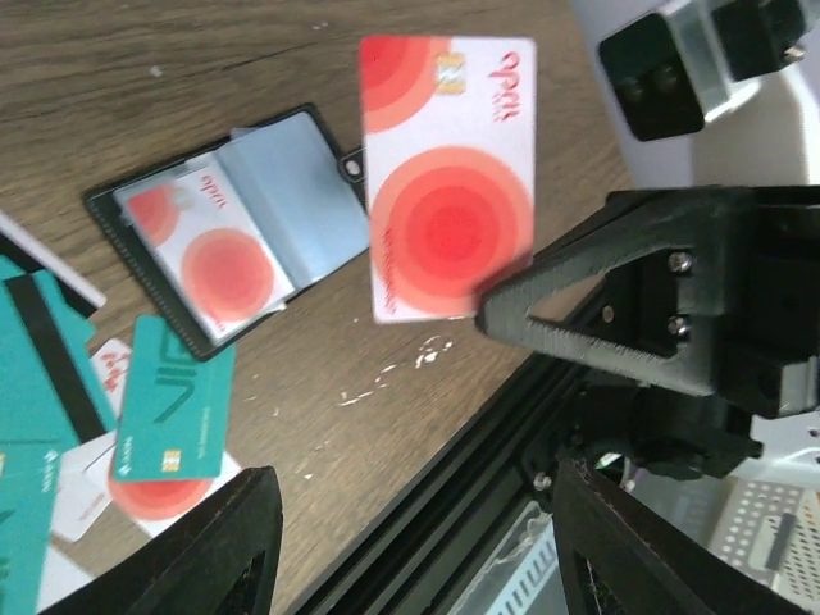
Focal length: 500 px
If this photo were flipped upside down, would the red circle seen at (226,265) appear below the teal card seen at (172,432)? yes
If the picture loses rows of pixels from its top, does the teal card seen at (172,432) outlast the red circle? yes
With x growing to the right, is centre_x minus the red circle's x greater than zero? yes
